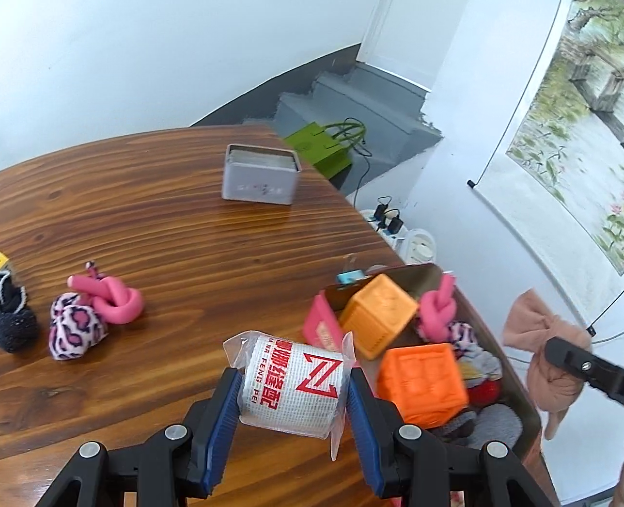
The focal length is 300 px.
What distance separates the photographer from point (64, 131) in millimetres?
1195

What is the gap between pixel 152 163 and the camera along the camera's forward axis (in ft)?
1.518

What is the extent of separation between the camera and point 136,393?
197 mm

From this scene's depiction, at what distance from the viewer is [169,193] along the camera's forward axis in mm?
407

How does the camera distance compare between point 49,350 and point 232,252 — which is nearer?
point 49,350

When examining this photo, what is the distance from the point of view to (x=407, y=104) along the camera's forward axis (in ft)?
4.728

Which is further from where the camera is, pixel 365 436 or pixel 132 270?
pixel 132 270

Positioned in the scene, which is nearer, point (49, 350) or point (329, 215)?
point (49, 350)

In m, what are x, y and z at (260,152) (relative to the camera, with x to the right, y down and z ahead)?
(-0.077, -0.158, 0.441)

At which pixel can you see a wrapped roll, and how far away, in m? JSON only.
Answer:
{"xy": [291, 387], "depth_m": 0.102}

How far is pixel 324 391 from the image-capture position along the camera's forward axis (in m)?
0.103

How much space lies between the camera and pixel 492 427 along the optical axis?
206 millimetres

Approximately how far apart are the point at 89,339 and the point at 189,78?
172.6cm

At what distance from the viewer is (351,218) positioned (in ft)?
1.565

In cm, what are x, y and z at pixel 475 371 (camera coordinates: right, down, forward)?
(16.5, 10.9, 24.7)

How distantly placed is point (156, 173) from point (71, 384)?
363mm

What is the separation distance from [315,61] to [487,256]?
1533 millimetres

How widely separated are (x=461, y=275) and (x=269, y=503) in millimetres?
1300
